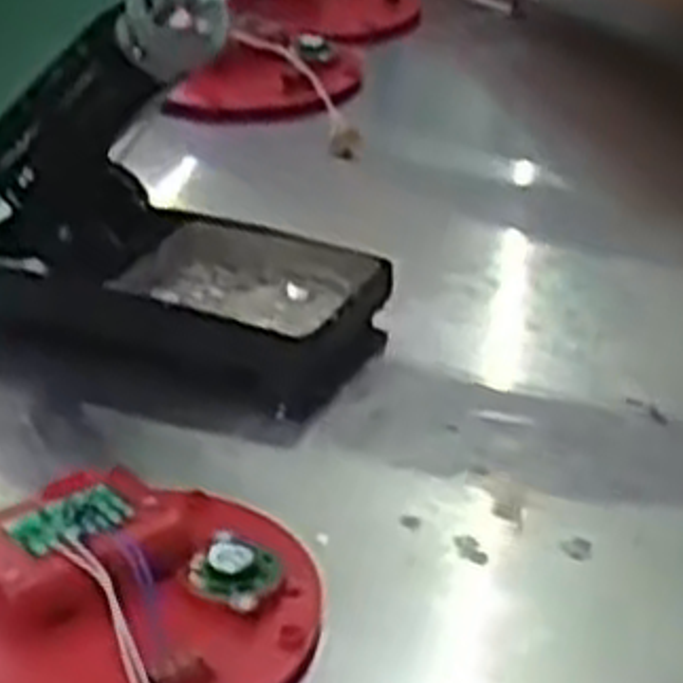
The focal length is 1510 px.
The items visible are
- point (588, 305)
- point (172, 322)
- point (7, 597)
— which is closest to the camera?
point (7, 597)

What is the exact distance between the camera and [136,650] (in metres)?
0.42

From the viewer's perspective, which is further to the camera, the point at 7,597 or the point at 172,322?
the point at 172,322

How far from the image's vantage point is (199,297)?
62.9cm

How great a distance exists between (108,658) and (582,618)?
0.467ft

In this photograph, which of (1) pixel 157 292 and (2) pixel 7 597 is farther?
(1) pixel 157 292

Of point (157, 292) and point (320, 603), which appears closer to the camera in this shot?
point (320, 603)

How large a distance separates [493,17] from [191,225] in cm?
40.2

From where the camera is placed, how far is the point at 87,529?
1.510ft

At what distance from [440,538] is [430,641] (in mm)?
49

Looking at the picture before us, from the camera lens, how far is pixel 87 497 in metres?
0.48

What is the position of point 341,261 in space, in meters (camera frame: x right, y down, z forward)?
(0.000, -0.033, 0.627)

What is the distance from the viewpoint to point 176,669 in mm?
415

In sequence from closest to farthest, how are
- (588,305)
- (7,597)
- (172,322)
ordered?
1. (7,597)
2. (172,322)
3. (588,305)

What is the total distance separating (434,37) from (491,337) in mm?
282

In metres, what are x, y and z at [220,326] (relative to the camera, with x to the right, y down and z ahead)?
(-0.046, -0.005, 0.583)

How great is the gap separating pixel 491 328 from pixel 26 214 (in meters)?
0.66

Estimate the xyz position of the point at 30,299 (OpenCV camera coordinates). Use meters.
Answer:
(-0.126, -0.016, 0.631)

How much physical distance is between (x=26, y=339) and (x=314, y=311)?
0.391 ft

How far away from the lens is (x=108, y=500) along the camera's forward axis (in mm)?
475

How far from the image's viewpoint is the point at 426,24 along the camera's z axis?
3.523 feet

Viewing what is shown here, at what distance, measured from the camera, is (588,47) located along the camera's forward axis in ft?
3.06

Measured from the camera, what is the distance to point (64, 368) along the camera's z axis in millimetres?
635
